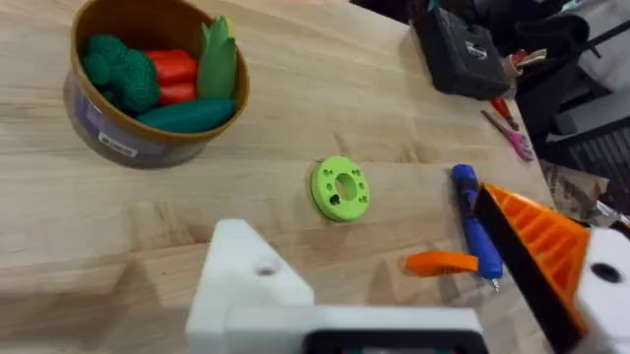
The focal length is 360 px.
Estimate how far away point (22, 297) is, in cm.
26.8
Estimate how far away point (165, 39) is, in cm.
35.1
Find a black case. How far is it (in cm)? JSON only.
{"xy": [463, 57], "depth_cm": 72.7}
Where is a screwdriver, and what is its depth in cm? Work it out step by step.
Location: (488, 265)
Edge pixels: (457, 164), (496, 290)
Size in the image = sqrt((496 - 457)**2 + (290 - 164)**2) = 132 px
True size ~ 23.3 cm
Distance = focal length * true size / size in the image = 360 * 23.3 / 132 = 63.5 cm
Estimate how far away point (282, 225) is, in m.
0.421
